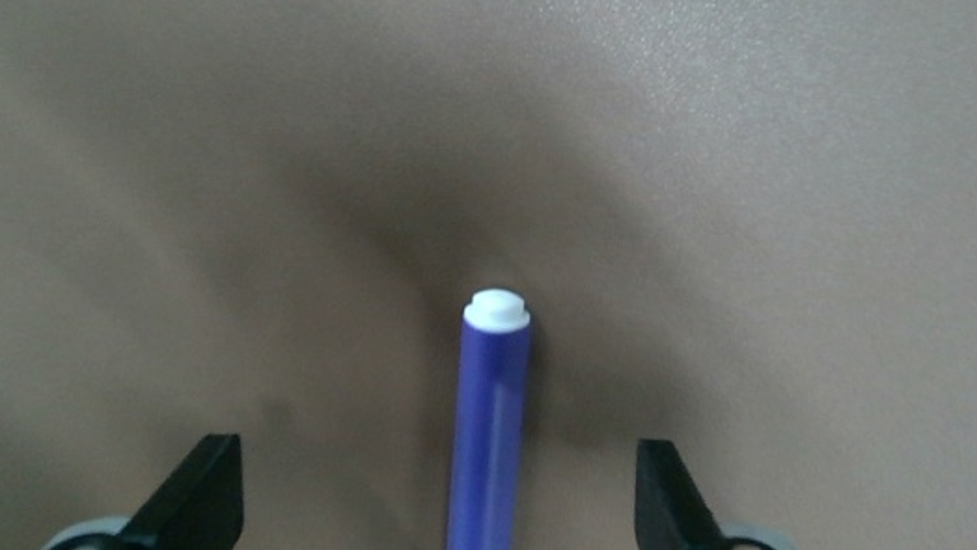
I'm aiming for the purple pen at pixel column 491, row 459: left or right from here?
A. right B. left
A
